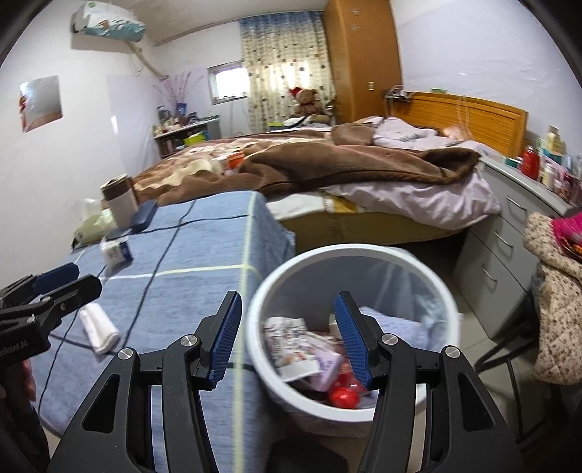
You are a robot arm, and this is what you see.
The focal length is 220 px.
Camera distance of the bin seen at <349, 255>? 0.31m.
From the camera's point of view, how much farther is point <212, 76> than point <375, 352>? Point <212, 76> sits 2.02m further back.
whether point <184, 61> is farther from the viewer than point <99, 197> yes
what is distance of point <202, 125> to the camera It's about 2.14m away.
